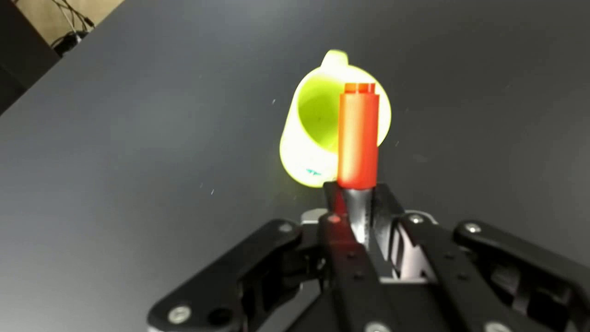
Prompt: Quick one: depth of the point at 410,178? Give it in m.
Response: About 0.376 meters.

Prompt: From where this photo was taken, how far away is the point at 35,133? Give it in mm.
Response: I'd say 325 millimeters.

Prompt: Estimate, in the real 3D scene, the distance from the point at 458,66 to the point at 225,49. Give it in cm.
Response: Around 29.3 centimeters.

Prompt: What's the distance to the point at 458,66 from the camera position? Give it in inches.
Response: About 17.0 inches.

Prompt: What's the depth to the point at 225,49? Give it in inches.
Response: Maybe 15.1 inches.

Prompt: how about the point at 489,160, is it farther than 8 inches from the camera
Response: Yes.

